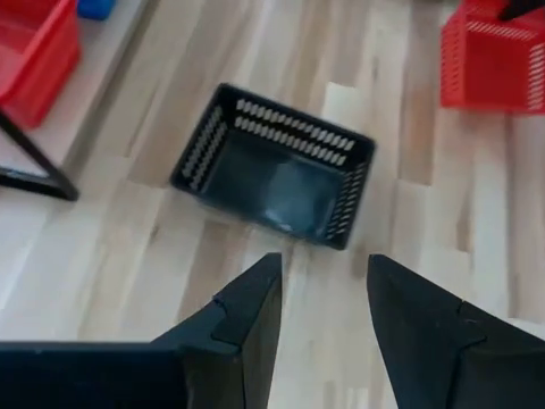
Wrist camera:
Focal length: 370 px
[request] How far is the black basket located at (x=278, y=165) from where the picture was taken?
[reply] 38.5 centimeters.
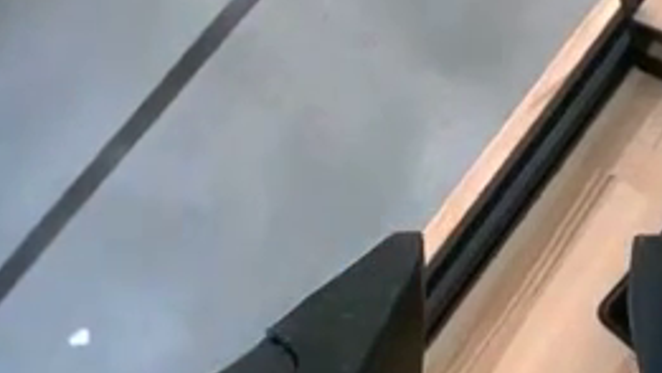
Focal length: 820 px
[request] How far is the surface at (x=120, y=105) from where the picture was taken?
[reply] 215.6 centimeters.
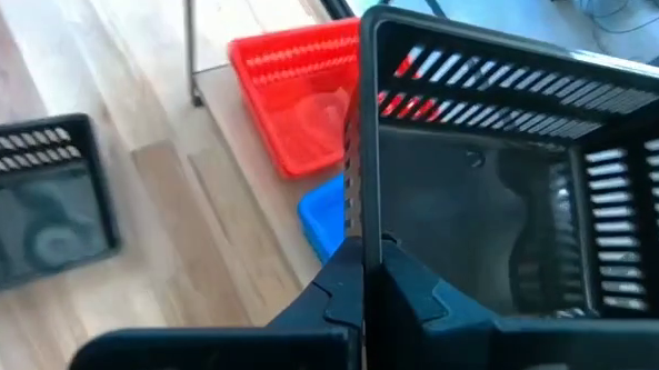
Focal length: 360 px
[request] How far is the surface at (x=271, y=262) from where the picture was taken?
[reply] 33.9 centimeters.
